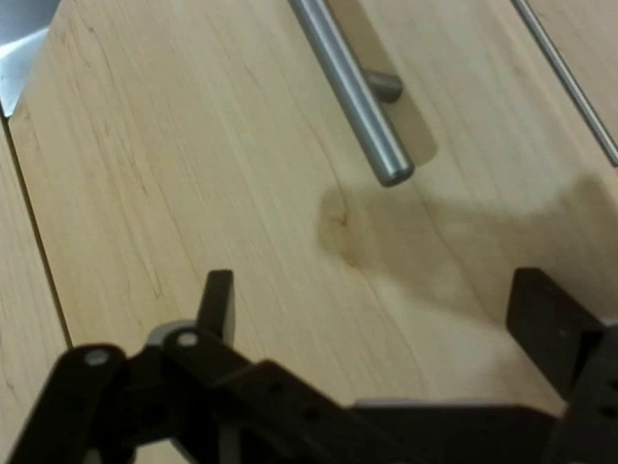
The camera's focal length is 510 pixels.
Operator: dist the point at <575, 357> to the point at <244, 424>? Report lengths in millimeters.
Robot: 88
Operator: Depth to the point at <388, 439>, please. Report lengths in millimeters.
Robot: 76
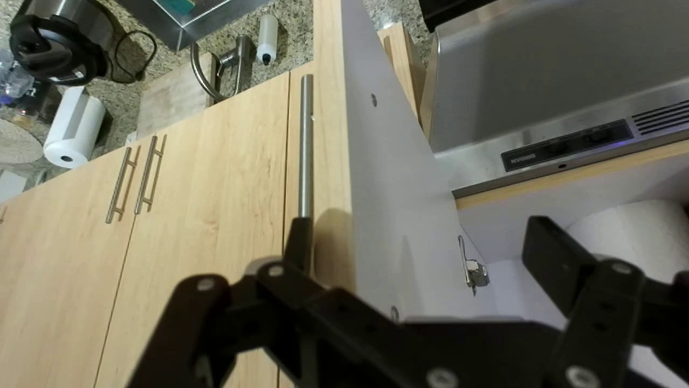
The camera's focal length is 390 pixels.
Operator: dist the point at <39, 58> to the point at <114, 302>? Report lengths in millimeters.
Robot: 810
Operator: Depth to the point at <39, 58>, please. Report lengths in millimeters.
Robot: 1118
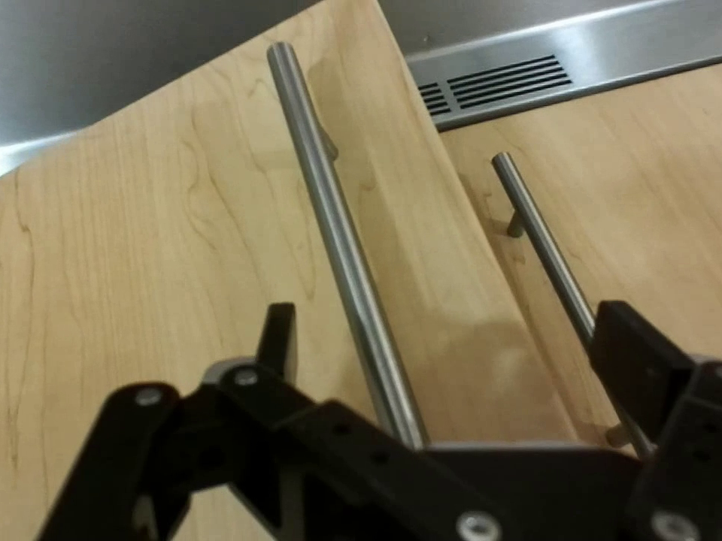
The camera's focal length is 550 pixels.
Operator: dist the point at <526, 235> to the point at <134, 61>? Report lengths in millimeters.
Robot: 272
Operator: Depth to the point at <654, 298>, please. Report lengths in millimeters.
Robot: 316
